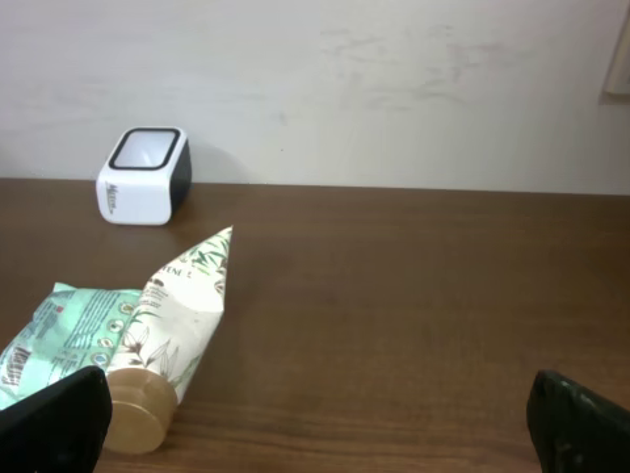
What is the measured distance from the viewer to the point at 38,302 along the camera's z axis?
1.288 feet

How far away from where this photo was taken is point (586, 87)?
54.6 cm

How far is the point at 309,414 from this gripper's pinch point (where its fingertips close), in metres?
0.21

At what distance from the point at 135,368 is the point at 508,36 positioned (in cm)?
54.8

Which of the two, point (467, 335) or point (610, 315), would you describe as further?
point (610, 315)

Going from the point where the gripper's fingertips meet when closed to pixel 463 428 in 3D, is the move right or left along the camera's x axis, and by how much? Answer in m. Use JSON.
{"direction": "right", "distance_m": 0.098}

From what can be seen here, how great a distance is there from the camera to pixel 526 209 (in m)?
0.57

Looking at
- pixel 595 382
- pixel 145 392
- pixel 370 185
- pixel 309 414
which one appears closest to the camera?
pixel 145 392

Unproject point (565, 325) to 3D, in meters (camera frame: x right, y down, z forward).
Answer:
(0.218, 0.077, 0.369)

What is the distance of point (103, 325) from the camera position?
1.035ft

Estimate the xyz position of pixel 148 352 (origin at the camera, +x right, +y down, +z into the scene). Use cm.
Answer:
(-10.7, 7.5, 27.3)

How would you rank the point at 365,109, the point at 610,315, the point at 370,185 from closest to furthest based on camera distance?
the point at 610,315, the point at 365,109, the point at 370,185

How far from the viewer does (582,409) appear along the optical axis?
0.08 meters

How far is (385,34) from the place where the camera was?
53.2cm

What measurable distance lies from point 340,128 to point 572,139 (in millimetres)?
320

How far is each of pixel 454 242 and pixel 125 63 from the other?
0.49 metres

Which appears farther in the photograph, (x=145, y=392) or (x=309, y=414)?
(x=309, y=414)

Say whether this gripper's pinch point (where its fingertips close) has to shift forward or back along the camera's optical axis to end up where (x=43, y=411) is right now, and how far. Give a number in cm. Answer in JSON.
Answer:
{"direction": "back", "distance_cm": 2.2}

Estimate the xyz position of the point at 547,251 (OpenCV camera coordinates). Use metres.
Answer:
(0.261, 0.017, 0.474)

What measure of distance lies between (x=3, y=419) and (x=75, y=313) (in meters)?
0.28

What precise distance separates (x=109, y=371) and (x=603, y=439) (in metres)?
0.27

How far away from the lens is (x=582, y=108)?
0.56 metres

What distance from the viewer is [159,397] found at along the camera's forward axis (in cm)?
25.3

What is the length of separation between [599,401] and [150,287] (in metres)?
0.33

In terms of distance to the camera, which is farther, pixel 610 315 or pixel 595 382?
pixel 610 315

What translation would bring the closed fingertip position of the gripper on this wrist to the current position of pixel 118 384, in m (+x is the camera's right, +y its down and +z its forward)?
(-0.116, 0.053, 0.155)

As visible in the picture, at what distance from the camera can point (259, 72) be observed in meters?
0.56
